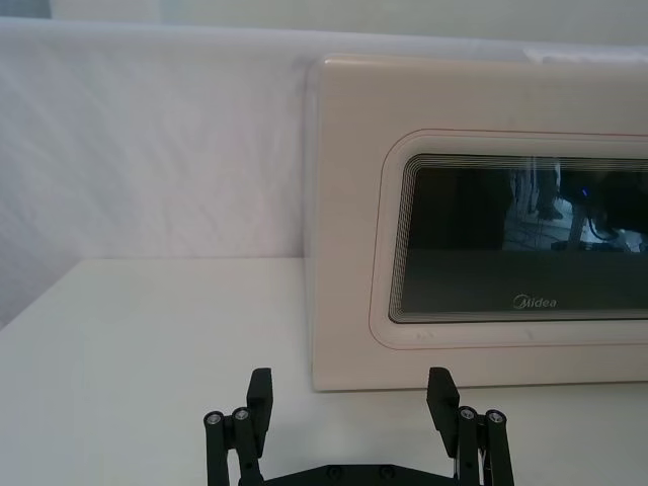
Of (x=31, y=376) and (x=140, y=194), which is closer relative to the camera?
(x=31, y=376)

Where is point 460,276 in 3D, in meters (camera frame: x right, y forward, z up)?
(0.095, 0.287, -0.024)

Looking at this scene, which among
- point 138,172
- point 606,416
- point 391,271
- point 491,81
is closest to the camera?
point 491,81

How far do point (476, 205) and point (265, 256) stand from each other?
0.370m

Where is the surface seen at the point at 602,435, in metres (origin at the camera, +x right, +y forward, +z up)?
(0.203, 0.293, -0.142)

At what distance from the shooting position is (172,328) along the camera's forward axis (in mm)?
421

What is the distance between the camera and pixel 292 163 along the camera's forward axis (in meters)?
0.532

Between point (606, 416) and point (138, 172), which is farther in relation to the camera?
point (138, 172)

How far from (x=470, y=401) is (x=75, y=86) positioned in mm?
535

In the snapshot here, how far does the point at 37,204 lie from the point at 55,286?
0.118 meters

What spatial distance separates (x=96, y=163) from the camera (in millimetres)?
504

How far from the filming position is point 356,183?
24.6cm

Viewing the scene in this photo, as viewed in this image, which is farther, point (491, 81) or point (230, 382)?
point (230, 382)

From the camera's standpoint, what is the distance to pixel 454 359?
309 mm

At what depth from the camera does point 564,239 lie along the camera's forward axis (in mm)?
282

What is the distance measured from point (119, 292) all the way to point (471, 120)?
429 millimetres

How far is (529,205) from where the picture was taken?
268 mm

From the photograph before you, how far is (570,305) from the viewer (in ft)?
1.001

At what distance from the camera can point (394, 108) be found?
229 millimetres

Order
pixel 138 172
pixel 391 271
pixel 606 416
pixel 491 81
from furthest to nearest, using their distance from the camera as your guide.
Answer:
pixel 138 172 → pixel 606 416 → pixel 391 271 → pixel 491 81

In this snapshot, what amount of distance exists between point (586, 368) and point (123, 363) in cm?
40.2

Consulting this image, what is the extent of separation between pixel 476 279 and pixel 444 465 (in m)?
0.133

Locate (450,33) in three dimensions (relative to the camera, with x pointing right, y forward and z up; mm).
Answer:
(180, 585, 307)
